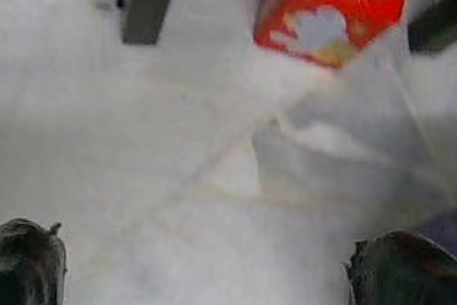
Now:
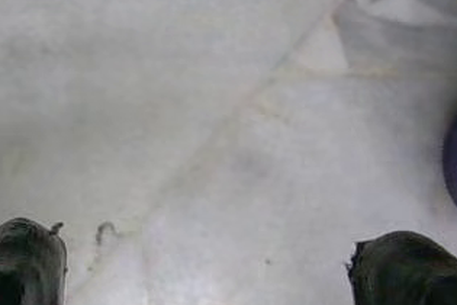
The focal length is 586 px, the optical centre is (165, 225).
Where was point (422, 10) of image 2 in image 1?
[348, 143]
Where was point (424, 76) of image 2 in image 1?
[341, 210]
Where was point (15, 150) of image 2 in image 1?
out of view
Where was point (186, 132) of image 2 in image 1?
[81, 239]
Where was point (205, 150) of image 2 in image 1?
[98, 260]
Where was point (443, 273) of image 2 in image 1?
on the gripper
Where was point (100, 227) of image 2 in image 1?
out of view
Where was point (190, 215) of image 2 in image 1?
out of view
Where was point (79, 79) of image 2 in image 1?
out of view
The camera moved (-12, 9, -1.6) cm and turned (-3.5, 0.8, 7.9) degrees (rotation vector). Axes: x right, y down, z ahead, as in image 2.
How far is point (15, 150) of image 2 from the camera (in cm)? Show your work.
Match in image 1: out of view, so can't triangulate
Depth ≈ 60.5 cm
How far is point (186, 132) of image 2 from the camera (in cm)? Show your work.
Match in image 1: (81, 239)
Lens distortion: small
Without the rotation = (81, 239) rotated by (3.5, -0.8, -7.9) degrees = (73, 215)
Parallax in x = 73 − 186 = -113 px
Pixels from centre = 73 − 165 = -92 px
Depth = (focal length × move right − pixels from centre × move ahead) / parallax = (586 × (-12) − (-92) × (-1.6)) / (-113) = (-7032 − 147.2) / (-113) = -7179.2 / (-113) = 63.5 cm
